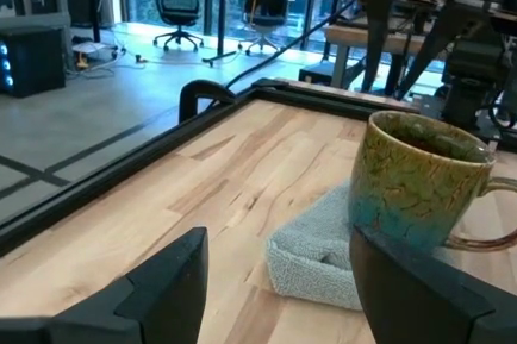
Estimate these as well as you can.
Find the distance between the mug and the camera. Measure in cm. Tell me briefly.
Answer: It's about 28.0 cm away.
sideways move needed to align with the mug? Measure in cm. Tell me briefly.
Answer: From here, 12.2 cm to the right.
